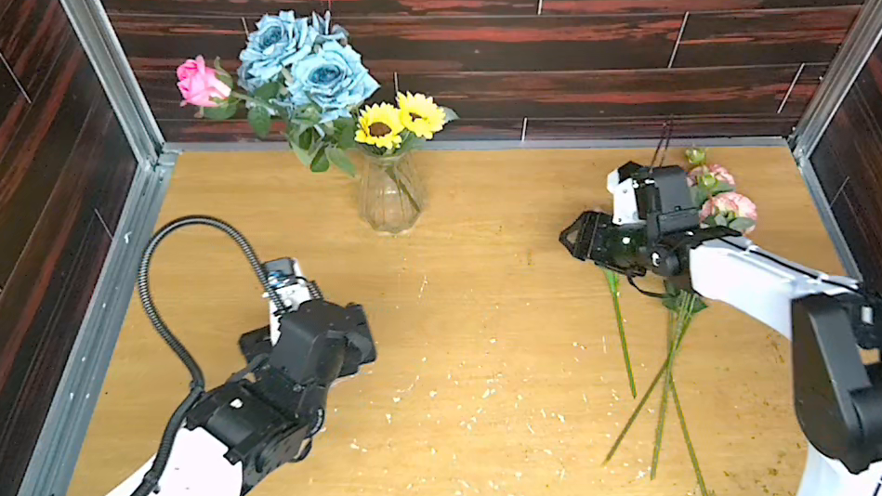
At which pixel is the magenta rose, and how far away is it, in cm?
(200, 84), 74.4 cm
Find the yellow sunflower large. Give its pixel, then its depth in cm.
(378, 124), 96.4 cm
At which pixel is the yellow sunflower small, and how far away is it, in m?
(422, 114), 0.962 m
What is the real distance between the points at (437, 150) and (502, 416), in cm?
49.8
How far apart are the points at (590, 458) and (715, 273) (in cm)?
33.5
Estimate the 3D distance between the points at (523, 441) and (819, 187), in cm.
74.5
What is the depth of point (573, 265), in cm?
107.3
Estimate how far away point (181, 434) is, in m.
0.550
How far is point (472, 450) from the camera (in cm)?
88.8
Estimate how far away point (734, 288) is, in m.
0.655
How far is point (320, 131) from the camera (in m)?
0.881
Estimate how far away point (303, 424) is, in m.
0.603
